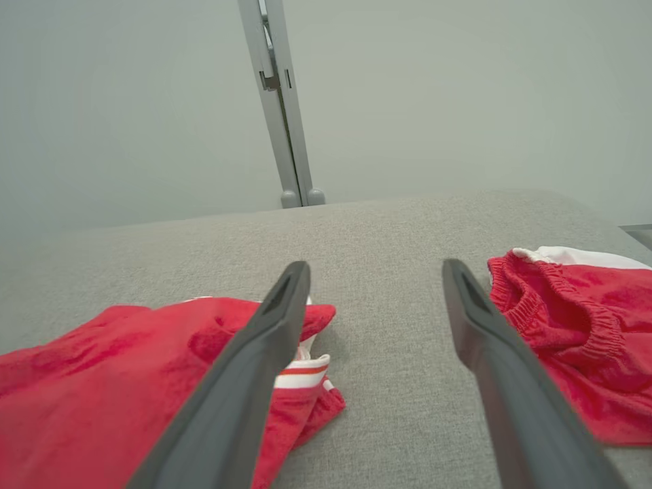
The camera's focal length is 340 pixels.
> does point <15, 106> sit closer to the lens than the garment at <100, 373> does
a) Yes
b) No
b
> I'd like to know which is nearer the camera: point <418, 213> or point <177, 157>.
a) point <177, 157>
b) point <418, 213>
b
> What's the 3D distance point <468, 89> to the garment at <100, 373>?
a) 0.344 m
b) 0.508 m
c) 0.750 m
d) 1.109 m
c
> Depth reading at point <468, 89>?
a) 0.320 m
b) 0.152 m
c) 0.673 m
c
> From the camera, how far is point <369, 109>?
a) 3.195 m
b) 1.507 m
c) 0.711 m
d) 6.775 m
c
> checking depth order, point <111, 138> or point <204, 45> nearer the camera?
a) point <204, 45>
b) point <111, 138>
a
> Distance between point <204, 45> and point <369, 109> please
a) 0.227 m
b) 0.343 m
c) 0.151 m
b
